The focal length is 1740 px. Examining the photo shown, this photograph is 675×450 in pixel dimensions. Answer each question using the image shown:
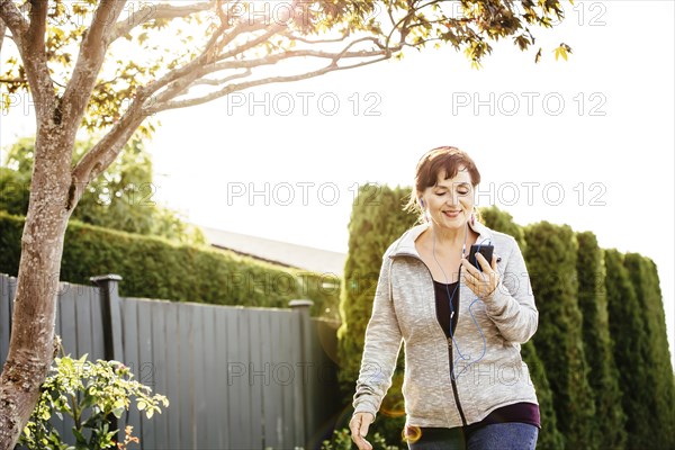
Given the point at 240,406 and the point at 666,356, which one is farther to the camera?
the point at 666,356

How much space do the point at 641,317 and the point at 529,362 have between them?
330 inches

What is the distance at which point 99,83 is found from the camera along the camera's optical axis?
1220 centimetres

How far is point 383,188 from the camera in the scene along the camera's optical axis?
636 inches

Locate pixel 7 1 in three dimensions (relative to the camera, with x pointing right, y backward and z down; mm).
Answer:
(-1684, -8898, -1139)

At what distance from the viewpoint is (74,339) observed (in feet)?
38.1

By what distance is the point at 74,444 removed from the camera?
1084 centimetres

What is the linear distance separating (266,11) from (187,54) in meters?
2.50

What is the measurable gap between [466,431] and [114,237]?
1161cm

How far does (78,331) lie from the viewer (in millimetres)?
11664

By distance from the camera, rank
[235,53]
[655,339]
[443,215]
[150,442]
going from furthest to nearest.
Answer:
[655,339], [150,442], [235,53], [443,215]

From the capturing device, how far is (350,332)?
16172 millimetres

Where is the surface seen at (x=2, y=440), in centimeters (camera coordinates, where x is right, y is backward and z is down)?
(-159, -830, 102)

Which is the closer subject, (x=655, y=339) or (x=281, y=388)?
(x=281, y=388)

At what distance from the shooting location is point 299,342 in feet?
55.1

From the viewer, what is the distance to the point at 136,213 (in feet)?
90.2

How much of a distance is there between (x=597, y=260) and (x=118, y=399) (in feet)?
40.7

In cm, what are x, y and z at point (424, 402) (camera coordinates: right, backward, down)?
(33, -654, 66)

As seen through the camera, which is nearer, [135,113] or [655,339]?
[135,113]

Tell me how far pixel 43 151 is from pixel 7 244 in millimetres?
7206

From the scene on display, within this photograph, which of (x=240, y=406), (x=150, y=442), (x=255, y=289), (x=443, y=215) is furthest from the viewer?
(x=255, y=289)

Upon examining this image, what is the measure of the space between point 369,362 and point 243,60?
412 centimetres

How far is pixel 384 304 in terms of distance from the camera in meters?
6.95
